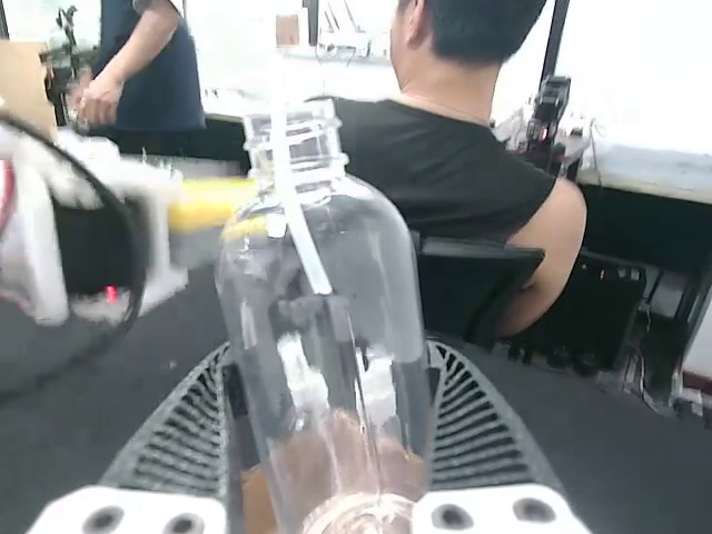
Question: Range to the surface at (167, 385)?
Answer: 46.2cm or so.

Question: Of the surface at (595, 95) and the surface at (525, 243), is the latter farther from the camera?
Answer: no

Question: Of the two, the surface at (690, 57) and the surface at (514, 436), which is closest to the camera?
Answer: The surface at (514, 436), by the look of it.

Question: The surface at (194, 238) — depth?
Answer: I'd say 16.3cm.

